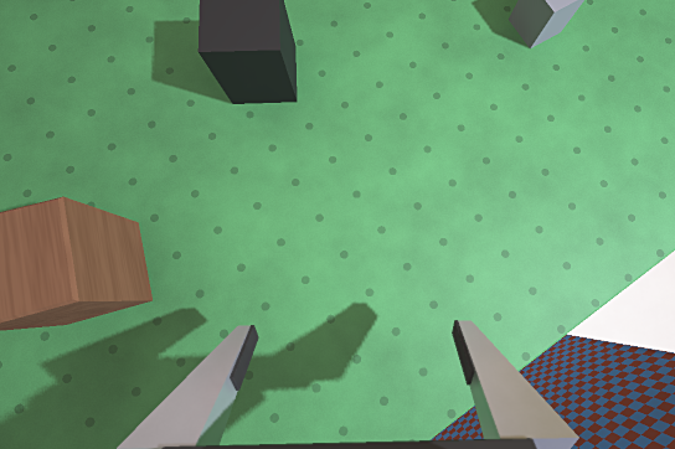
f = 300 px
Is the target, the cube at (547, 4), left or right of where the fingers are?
Right.
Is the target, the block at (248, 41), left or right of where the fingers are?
Left.
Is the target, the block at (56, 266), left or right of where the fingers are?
Left.
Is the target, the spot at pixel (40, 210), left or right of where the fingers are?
Left.
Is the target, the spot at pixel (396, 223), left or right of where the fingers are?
Right.
